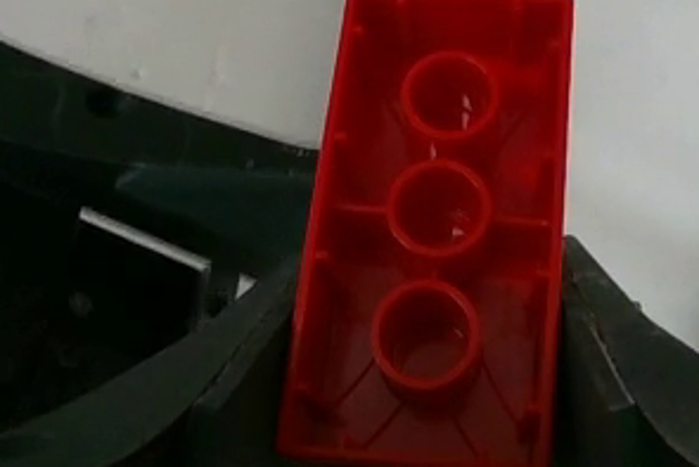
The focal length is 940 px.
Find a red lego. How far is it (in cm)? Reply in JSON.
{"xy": [422, 366], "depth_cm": 11.6}
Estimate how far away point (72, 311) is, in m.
0.189
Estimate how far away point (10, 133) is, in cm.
17.2
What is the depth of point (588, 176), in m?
0.536
